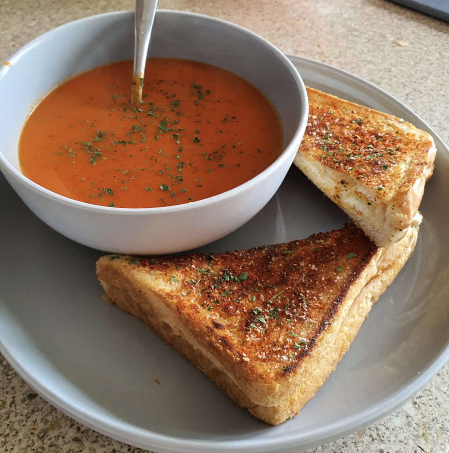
From the viewpoint of this photo, the toasted bread slice at (260,310) is 32cm away.
The estimated distance from the spot at (55,162) to the toasted bread slice at (260,310) is 13cm.
In this photo, of the spot at (89,275) and the spot at (278,378), the more distant one is the spot at (89,275).
From the spot at (150,243) to the spot at (278,378) it is 9cm.
The spot at (150,243) sits 32cm from the camera.
Looking through the camera, the spot at (55,162) is about 34cm away.
